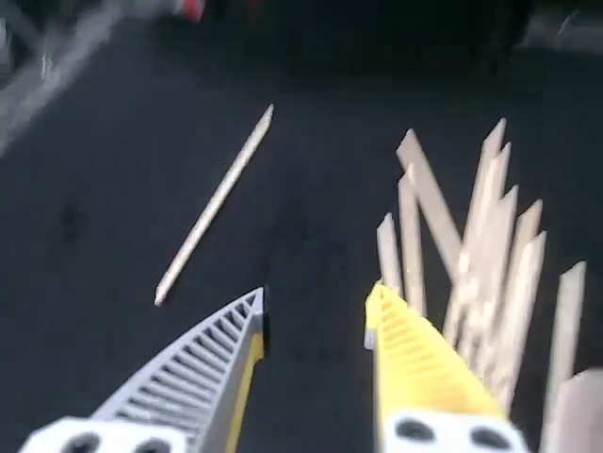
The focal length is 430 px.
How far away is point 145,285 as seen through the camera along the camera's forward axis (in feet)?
1.03

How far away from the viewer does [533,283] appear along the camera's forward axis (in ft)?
0.89

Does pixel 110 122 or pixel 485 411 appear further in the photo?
pixel 110 122

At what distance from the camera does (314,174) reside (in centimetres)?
33.6

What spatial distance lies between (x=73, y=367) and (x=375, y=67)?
33.4 cm

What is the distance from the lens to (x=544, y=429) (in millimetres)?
234

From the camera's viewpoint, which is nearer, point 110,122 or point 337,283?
point 337,283

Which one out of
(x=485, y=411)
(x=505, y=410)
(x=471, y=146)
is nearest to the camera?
(x=485, y=411)

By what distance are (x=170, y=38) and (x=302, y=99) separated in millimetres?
168

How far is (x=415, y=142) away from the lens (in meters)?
0.34

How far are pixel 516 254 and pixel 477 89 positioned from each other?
0.14 meters

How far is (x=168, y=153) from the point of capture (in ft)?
1.21

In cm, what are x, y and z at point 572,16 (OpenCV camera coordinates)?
(24.3, -17.7, 36.8)

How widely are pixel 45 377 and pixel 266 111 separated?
0.26 meters

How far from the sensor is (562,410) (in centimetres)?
23.4

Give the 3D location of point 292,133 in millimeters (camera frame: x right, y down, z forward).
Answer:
(1, -73, 357)

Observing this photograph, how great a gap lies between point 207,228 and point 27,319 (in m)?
0.15

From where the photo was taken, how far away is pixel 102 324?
30.7 cm

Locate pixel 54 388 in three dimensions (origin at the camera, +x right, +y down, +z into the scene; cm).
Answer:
(-16.1, 11.3, 29.2)

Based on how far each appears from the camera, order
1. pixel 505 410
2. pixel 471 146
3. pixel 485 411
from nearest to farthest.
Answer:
pixel 485 411
pixel 505 410
pixel 471 146

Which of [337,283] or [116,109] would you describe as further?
[116,109]

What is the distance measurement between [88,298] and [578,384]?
1.058ft

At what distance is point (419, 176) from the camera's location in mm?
320
